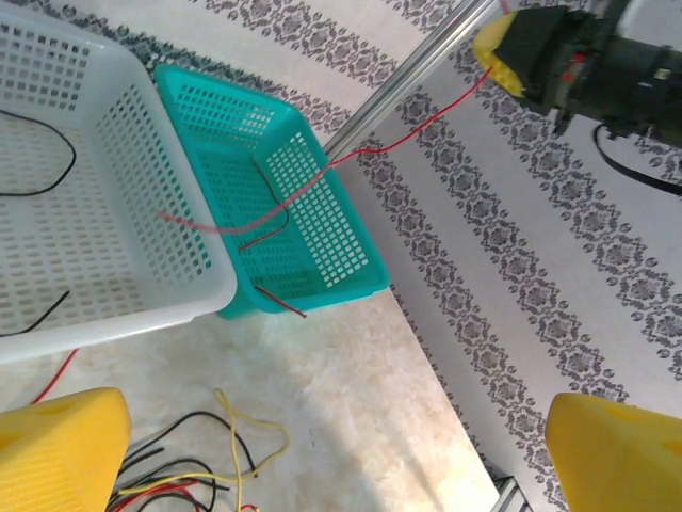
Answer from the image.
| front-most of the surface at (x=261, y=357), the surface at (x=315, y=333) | the surface at (x=261, y=357) |
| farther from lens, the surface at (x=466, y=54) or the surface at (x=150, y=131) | the surface at (x=466, y=54) |
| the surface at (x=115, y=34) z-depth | 51.5 centimeters |
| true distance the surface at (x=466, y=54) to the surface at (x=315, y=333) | 56.4 centimeters |
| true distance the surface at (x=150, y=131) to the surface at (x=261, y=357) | 29.1 centimeters |
